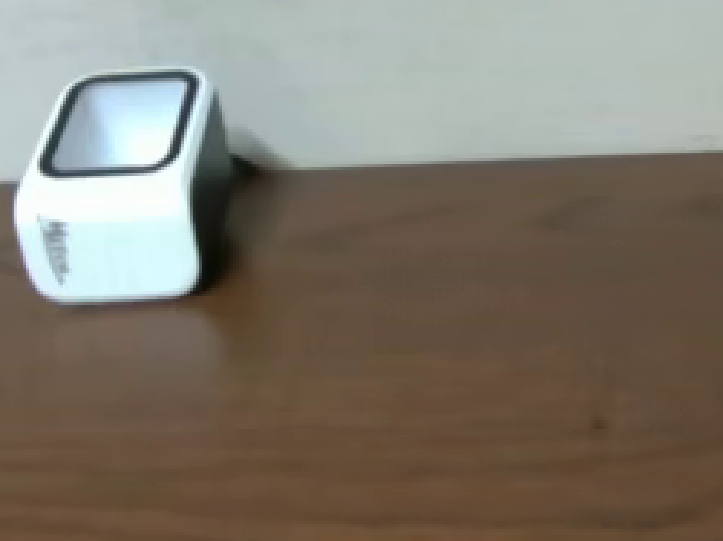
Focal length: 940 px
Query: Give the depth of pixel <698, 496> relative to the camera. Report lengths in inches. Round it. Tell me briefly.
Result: Pixel <698, 496> has a depth from the camera of 13in.
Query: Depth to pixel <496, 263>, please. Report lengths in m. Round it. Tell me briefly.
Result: From the viewpoint of this photo, pixel <496, 263> is 0.49m away.
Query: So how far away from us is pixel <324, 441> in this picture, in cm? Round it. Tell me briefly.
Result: Along the camera's viewing axis, pixel <324, 441> is 39cm out.
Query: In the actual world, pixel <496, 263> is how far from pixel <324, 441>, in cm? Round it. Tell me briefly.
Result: Straight-line distance, pixel <496, 263> to pixel <324, 441>: 15cm.
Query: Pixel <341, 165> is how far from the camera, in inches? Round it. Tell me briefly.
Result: Pixel <341, 165> has a depth from the camera of 25in.
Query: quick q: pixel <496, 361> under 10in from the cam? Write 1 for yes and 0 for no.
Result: 0
